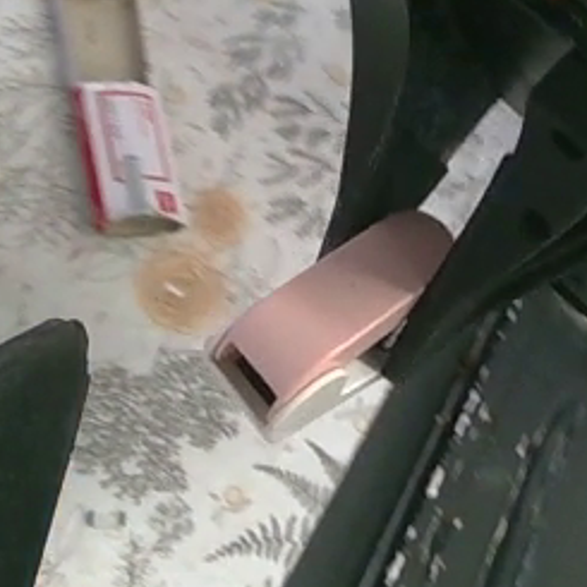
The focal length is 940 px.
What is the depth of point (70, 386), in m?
0.14
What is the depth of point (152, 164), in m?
0.41
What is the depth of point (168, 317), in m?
0.40
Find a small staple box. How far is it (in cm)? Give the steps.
Pixel: (106, 70)
Opposite edges: (74, 112), (156, 94)
Apparent size = sqrt((156 - 74)^2 + (112 - 94)^2) = 84 px
Real size: about 3.7 cm
Depth = focal length * real size / apparent size = 940 * 3.7 / 84 = 41.4 cm
